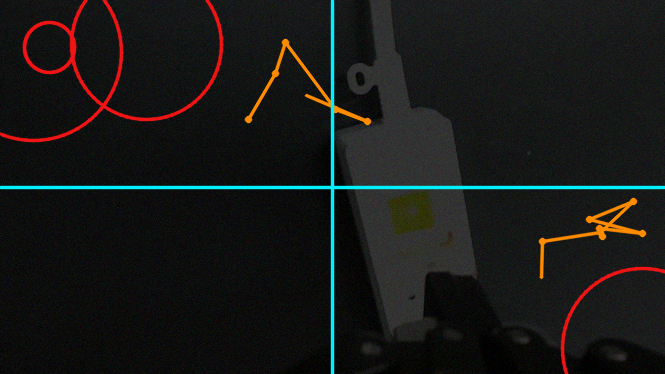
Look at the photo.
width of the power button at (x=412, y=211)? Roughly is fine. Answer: 20 millimeters
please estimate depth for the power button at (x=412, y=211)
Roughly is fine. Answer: 272 millimeters
